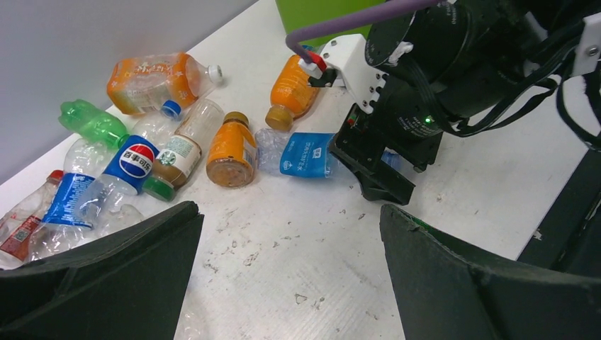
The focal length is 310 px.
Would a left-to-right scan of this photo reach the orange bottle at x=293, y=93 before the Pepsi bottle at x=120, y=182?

No

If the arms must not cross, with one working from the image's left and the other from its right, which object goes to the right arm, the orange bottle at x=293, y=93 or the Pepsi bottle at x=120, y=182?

The orange bottle

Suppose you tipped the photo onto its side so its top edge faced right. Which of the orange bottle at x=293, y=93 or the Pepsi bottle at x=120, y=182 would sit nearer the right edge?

The orange bottle

